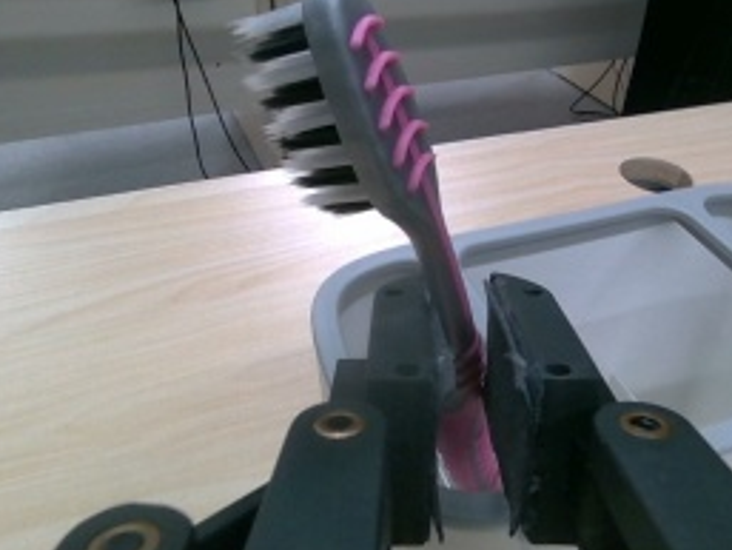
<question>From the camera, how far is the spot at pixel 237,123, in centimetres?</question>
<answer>Approx. 147.1 cm.</answer>
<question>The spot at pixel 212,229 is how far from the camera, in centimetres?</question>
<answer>Approx. 36.1 cm.</answer>
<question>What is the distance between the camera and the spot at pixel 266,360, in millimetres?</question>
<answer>Approx. 281 mm.</answer>
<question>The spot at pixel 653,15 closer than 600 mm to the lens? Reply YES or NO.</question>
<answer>NO.</answer>
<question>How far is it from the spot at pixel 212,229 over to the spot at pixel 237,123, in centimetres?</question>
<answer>Approx. 117.5 cm.</answer>
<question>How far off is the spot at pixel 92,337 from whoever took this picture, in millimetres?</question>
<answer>Approx. 293 mm.</answer>
